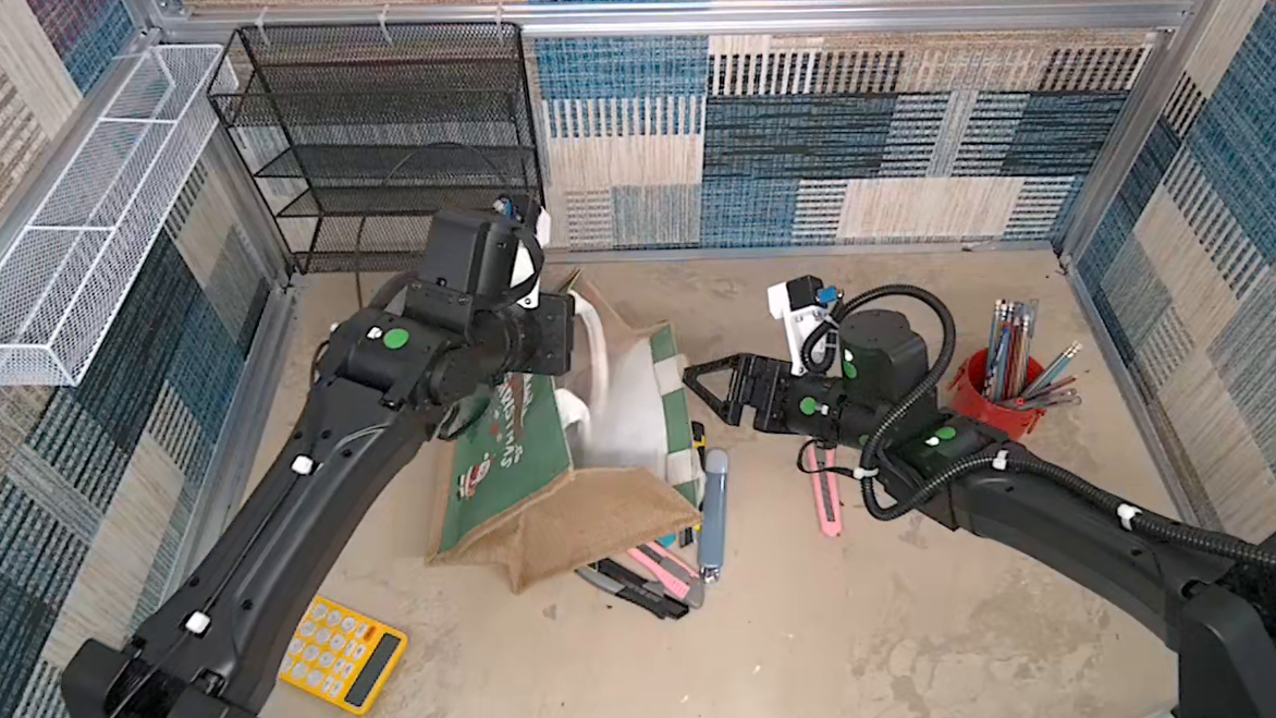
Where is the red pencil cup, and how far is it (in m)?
(971, 388), 0.935 m
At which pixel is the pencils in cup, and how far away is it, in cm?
(1010, 325), 94.8 cm
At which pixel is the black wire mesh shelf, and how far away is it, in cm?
(344, 151), 112.4 cm
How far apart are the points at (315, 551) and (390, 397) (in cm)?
9.6
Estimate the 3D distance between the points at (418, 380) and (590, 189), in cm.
72.9
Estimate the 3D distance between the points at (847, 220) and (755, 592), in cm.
59.4
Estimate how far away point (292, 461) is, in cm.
46.3
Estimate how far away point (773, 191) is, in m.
1.196
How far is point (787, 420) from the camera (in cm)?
74.6
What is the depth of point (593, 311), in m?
0.821
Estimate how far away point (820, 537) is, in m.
0.945
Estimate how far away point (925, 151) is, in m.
1.152
